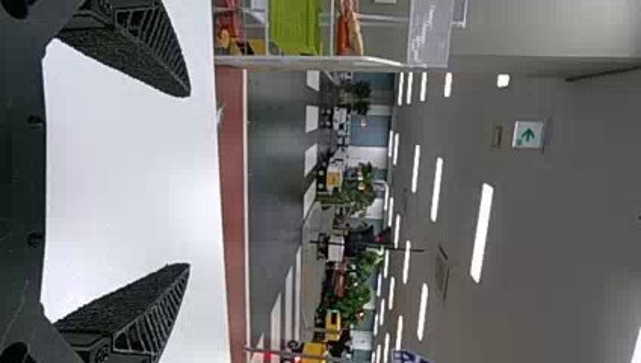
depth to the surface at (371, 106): 8.73 m.
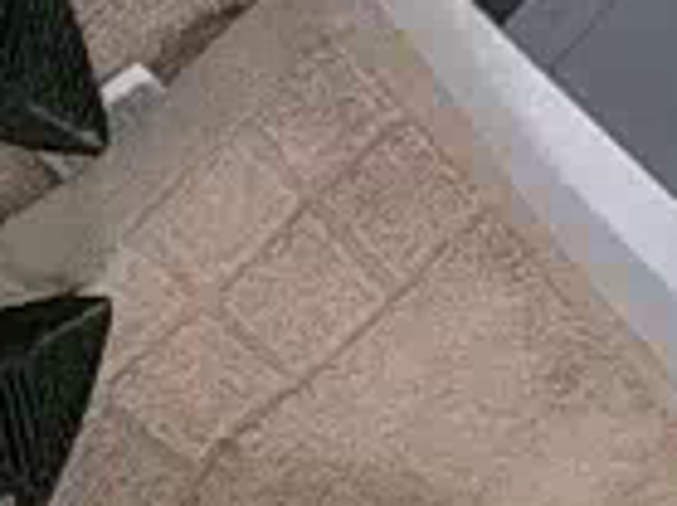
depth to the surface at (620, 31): 1.18 m.
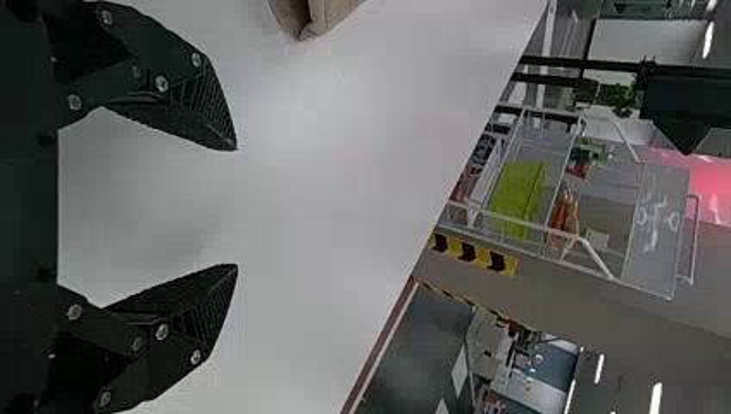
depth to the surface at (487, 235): 1.91 m.
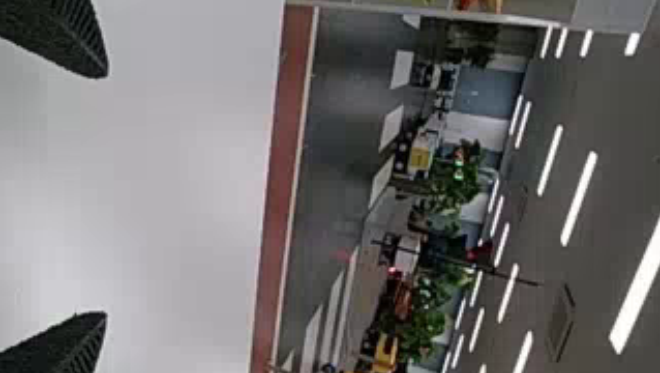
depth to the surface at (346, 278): 6.06 m.
